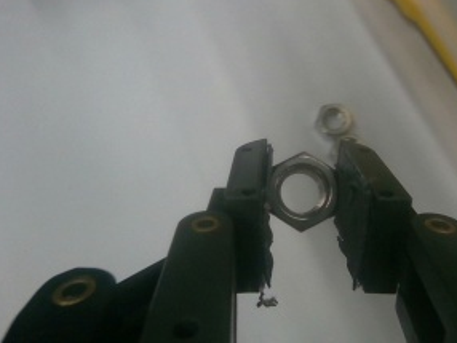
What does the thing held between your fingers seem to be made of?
Shiny silver metal

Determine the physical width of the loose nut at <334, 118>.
23 mm.

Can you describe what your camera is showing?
My dark gripper is holding a hex nut between its two fingers, with another nut lying beyond it on a pale surface and something yellow in the top right corner.

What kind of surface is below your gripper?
It is a plain, smooth, pale grey or white surface.

